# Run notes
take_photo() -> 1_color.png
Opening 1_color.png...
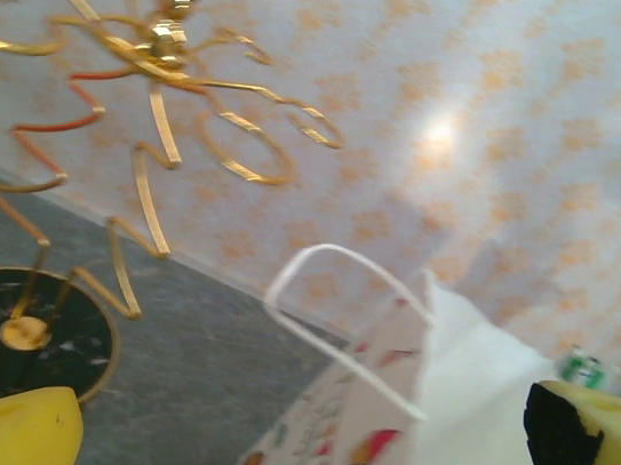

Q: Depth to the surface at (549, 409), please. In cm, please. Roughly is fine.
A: 8 cm
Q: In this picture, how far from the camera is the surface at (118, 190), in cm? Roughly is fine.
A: 58 cm
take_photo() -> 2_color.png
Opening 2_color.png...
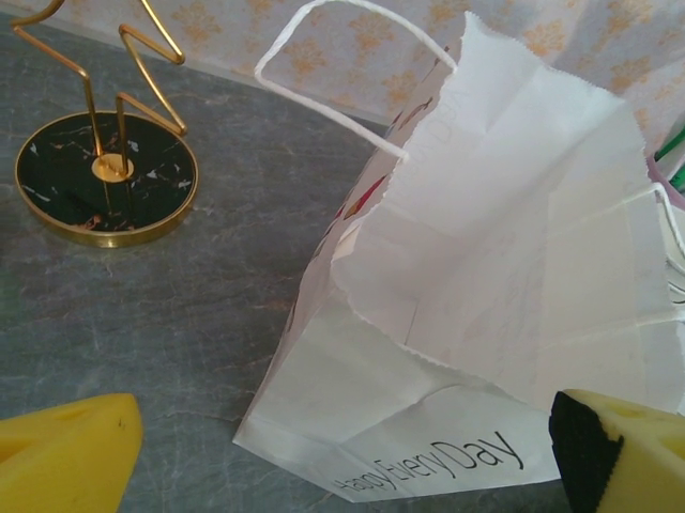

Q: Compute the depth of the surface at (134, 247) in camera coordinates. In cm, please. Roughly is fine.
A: 39 cm
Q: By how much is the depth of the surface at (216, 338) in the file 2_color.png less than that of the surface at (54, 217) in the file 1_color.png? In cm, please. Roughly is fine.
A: 15 cm
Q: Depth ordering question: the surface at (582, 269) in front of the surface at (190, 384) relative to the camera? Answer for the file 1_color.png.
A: no
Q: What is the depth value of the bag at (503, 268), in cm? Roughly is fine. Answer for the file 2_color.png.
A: 29 cm
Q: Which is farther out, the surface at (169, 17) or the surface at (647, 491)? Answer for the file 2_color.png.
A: the surface at (169, 17)
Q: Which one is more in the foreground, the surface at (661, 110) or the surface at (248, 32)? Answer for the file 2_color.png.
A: the surface at (248, 32)
